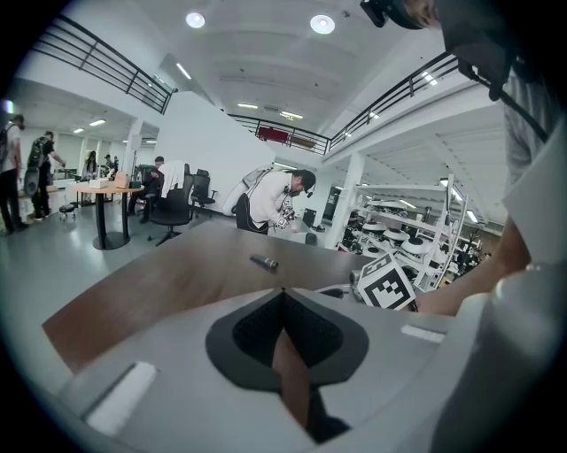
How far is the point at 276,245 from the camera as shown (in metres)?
0.659

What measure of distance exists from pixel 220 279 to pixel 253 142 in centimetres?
369.0

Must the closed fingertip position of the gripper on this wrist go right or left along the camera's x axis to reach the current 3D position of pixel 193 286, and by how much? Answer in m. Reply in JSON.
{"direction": "left", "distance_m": 0.216}

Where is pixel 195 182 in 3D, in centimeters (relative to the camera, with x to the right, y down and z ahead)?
(-215.7, -98.9, 293.9)

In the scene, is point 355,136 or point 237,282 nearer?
point 237,282

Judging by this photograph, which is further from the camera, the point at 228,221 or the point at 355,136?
the point at 228,221

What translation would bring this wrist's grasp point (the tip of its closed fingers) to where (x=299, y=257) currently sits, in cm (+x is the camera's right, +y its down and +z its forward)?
(7.4, 10.6, 48.5)

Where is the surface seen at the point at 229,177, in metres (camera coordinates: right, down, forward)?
(-1.398, -1.191, 3.321)

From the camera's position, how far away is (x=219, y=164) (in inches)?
125.79

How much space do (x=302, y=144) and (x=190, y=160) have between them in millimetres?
3998

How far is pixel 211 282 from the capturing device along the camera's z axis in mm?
299

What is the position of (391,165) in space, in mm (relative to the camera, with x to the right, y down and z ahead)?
(2865, -1480, 2781)

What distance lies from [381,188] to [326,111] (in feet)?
18.909

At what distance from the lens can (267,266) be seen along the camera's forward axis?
1.464ft

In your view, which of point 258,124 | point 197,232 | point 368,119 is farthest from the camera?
point 258,124

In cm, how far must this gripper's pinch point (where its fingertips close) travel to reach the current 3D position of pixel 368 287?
12.5

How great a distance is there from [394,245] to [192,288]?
200.5 cm

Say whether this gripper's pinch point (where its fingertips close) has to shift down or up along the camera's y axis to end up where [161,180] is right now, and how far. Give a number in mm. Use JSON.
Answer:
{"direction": "up", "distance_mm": 616}

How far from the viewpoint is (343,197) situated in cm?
280.2

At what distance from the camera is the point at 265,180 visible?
1198 millimetres

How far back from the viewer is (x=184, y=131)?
9.234 ft

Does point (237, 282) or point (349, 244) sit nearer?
point (237, 282)

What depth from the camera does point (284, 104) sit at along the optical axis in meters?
5.562

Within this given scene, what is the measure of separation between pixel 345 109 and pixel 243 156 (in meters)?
4.218

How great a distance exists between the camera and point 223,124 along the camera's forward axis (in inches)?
115.59

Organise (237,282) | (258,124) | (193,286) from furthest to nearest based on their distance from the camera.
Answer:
(258,124) → (237,282) → (193,286)

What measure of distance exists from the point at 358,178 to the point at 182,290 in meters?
3.189
